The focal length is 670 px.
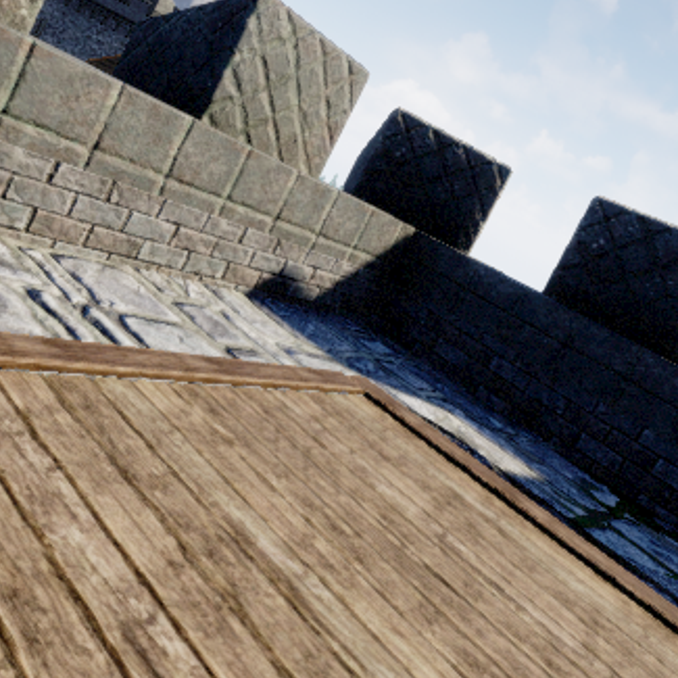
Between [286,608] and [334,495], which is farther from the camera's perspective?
[334,495]

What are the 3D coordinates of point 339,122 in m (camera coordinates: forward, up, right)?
(5.29, 1.79, 0.00)

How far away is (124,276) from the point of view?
4032mm

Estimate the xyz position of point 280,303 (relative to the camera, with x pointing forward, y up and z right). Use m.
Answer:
(5.43, 0.31, -0.47)

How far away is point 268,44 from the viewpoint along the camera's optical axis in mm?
4445

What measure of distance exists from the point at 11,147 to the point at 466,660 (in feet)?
10.2

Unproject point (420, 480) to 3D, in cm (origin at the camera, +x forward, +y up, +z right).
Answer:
(330, -66, 40)

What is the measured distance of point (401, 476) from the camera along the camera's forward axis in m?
3.22

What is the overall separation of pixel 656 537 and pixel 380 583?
9.39 feet

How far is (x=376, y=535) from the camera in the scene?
8.42 feet

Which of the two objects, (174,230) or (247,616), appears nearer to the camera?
(247,616)

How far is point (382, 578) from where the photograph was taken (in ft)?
7.56

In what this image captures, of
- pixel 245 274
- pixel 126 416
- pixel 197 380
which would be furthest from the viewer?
pixel 245 274

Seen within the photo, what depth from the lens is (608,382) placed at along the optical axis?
17.0ft

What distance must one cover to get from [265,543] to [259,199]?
122 inches

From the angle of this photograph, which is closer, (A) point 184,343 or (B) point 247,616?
(B) point 247,616

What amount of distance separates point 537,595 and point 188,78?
379cm

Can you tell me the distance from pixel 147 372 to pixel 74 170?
155cm

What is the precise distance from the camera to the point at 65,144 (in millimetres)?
3584

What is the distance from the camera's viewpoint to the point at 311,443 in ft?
10.1

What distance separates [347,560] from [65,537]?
3.03 feet

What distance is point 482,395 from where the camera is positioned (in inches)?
228

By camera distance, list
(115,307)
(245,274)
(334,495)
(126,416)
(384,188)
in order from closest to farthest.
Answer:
(126,416)
(334,495)
(115,307)
(245,274)
(384,188)
